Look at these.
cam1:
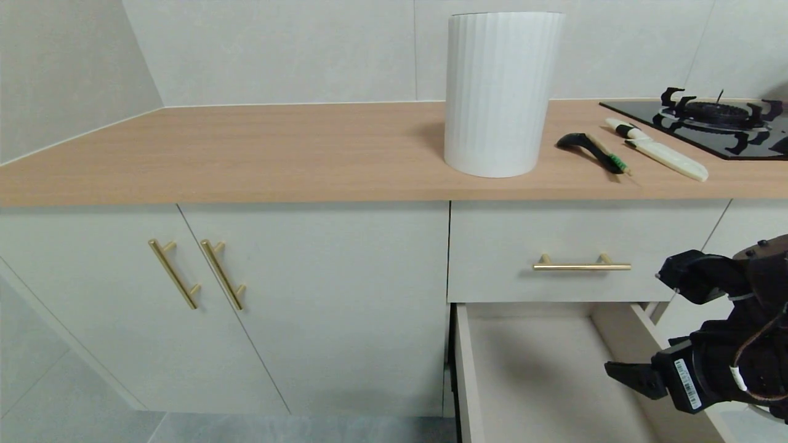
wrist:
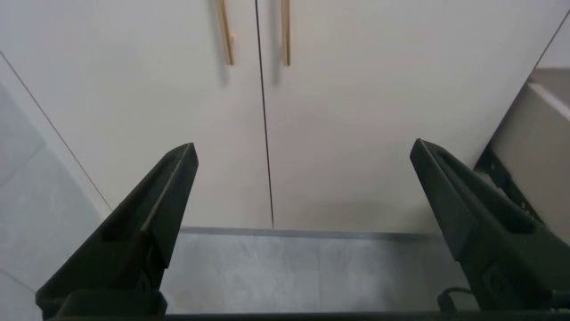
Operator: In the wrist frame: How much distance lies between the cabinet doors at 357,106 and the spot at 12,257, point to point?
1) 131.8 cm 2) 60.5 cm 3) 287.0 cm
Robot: 2
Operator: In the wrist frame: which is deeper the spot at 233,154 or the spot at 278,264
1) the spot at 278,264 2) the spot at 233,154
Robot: 1
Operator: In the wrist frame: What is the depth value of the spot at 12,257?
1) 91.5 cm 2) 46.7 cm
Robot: 2
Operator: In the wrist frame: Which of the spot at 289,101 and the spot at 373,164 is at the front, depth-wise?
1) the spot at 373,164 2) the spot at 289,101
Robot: 2
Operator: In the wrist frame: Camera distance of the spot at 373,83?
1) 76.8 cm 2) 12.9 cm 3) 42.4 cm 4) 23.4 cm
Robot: 3
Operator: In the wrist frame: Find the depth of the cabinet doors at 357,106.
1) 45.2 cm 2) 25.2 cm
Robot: 1
